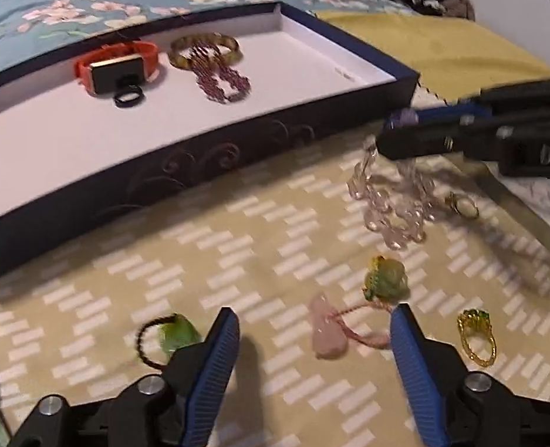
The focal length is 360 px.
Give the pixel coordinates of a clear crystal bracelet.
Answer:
(387, 205)

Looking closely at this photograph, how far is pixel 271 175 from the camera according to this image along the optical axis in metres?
0.193

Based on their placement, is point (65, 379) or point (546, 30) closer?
point (65, 379)

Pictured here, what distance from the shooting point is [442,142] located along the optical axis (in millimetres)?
153

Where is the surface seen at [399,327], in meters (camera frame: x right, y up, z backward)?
(0.039, -0.034, -0.108)

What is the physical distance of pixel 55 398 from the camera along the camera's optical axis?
0.227 feet

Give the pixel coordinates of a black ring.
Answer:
(130,97)

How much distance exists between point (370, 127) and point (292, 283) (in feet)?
0.437

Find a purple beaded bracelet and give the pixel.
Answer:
[220,76]

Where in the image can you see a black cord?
(172, 334)

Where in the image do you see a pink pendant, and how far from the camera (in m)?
(328, 331), 0.137 m

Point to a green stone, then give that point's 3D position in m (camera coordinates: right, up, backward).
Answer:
[478,337], at (0.088, -0.050, -0.135)

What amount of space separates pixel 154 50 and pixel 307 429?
0.278 m

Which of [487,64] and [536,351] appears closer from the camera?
[536,351]

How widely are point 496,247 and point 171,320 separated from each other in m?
0.165

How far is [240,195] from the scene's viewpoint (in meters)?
0.182

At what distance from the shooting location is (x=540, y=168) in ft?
0.359

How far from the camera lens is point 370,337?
13.5cm

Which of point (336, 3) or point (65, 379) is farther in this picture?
point (336, 3)

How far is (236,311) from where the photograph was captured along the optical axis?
14.0 centimetres

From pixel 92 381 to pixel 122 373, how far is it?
13 millimetres

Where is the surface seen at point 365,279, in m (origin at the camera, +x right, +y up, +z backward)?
(0.039, -0.024, -0.152)

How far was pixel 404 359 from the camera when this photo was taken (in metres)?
0.099
